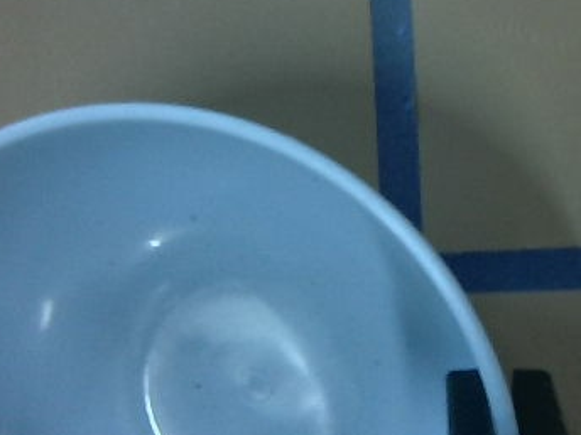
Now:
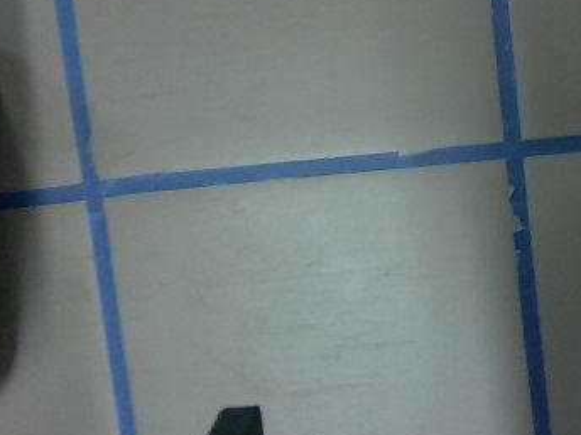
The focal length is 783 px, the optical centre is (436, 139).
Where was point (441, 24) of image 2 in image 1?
out of view
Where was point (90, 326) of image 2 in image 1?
out of view
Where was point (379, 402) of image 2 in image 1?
out of view
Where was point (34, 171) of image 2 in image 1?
out of view
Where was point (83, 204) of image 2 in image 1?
out of view
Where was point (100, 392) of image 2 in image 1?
out of view
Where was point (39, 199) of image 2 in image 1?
out of view
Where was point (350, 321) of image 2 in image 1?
out of view
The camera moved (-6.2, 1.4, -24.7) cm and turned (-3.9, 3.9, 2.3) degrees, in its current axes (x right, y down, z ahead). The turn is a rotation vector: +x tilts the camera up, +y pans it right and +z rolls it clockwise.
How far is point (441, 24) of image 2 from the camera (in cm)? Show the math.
Match in image 1: out of view, so can't triangulate
Estimated depth ≈ 42.9 cm
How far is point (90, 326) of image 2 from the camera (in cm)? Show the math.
Match in image 1: out of view, so can't triangulate
Estimated depth ≈ 45.0 cm
